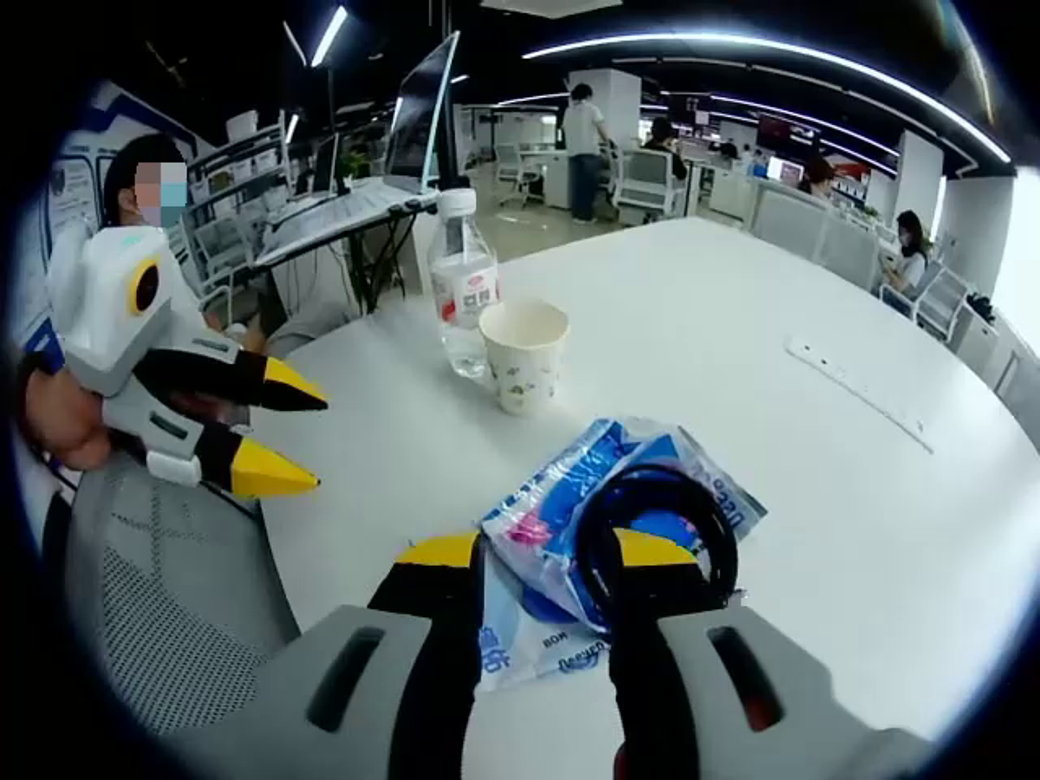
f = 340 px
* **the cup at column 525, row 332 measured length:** 9.7cm
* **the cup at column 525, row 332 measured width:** 5.4cm
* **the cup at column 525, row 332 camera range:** 29.3cm
